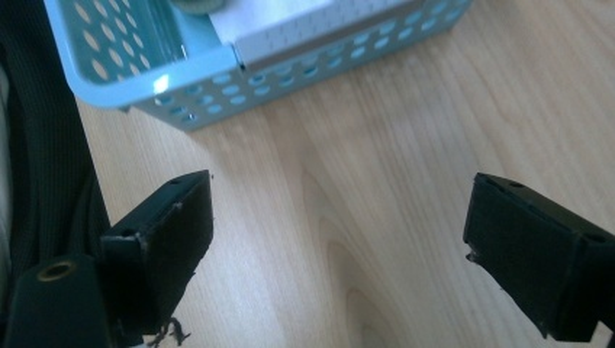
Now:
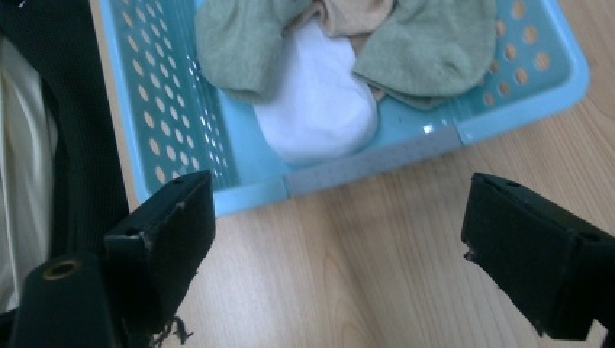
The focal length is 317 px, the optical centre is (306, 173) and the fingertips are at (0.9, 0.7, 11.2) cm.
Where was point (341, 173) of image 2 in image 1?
[296, 32]
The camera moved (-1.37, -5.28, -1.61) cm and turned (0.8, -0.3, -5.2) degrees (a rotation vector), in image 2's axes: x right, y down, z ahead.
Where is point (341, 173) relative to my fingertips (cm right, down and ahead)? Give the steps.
Same point in image 1: (296, 32)
Lens distortion: small
Corrected for the turn = (296, 32) rotated by (-0.8, 0.3, 5.2) degrees = (310, 37)
Parallax in y = 37 − 173 = -136 px
Pixels from centre = 37 − 173 = -136 px
Depth = (focal length × move down − pixels from centre × move ahead) ÷ parallax = (317 × (-5.28) − (-136) × (-1.61)) ÷ (-136) = (-1673.76 − 218.96) ÷ (-136) = -1892.72 ÷ (-136) = 13.9 cm
Right of the camera = (x − centre x) × depth ÷ focal length = (341 − 306) × 13.9 ÷ 317 = 1.5 cm
Down from the camera = (y − centre y) × depth ÷ focal length = (173 − 173) × 13.9 ÷ 317 = 0.0 cm
From the fingertips = (right, down, depth) − fingertips = (1.5, 0.0, 13.9) − (0.9, 0.7, 11.2) = (0.6, -0.7, 2.7) cm
Between the fingers? no
